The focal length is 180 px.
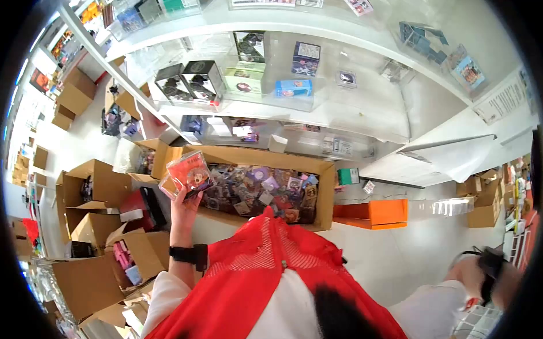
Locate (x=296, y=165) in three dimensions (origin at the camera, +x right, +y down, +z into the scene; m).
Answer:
(0.162, -0.024, 1.160)

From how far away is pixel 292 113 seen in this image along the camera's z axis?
65.0 centimetres

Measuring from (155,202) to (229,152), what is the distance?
2.347 feet

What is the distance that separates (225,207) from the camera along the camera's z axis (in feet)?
3.758

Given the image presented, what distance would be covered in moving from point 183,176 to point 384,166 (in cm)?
124.5

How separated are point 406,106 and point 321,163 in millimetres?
573

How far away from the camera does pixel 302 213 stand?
109.5 centimetres

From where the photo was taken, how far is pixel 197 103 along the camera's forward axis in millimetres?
643

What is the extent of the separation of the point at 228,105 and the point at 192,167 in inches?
13.76

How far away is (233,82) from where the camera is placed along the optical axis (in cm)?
57.9

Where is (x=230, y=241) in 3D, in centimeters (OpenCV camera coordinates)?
(-10.4, 18.4, 41.8)

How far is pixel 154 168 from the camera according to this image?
980 mm

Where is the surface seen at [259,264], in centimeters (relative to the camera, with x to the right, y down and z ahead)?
(-2.2, 17.6, 29.4)

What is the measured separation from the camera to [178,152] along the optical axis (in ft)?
3.806

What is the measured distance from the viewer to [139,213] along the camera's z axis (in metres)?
0.969

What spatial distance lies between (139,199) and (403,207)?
1789mm

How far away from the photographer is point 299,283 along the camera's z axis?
21.7 cm
